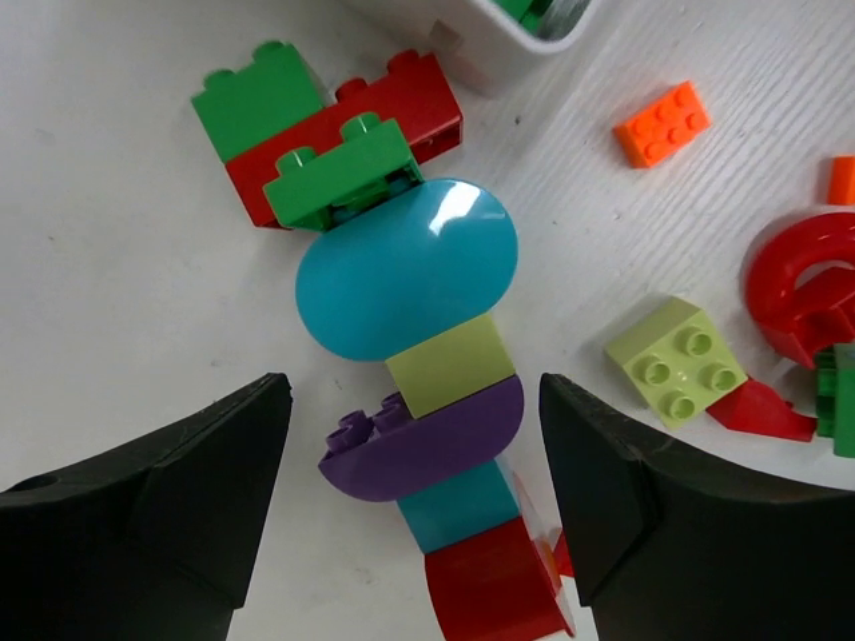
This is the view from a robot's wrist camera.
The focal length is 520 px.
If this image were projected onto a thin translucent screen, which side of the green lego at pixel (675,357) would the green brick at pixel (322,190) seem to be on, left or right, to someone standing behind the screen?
right
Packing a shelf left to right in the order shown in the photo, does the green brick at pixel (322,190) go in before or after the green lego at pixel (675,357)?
before
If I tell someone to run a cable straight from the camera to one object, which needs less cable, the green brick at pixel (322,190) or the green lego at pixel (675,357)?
the green brick
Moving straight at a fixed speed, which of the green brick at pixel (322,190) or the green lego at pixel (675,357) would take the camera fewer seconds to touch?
the green brick
